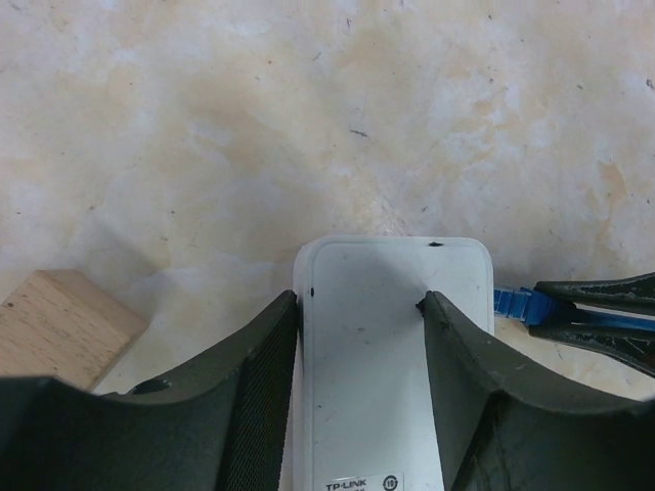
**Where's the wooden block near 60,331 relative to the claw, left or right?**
left

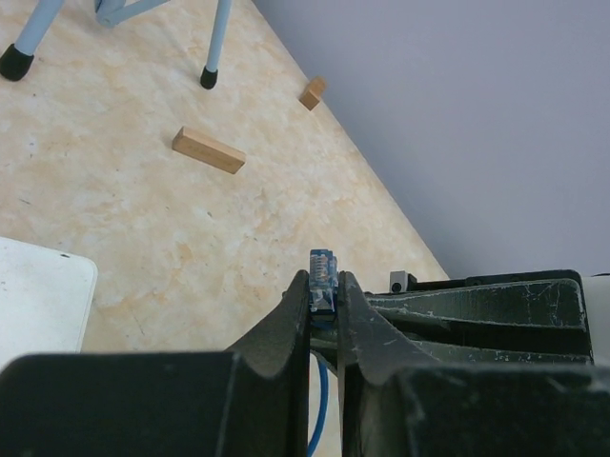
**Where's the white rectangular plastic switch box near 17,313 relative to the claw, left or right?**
left

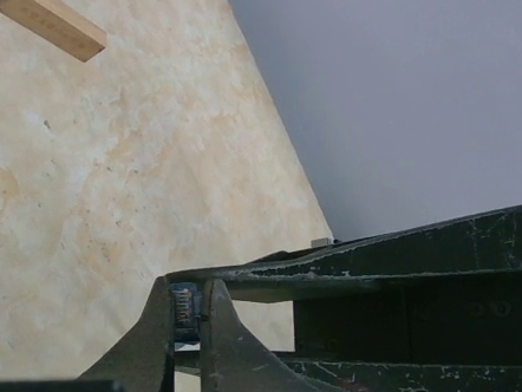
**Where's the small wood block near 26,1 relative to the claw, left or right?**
left

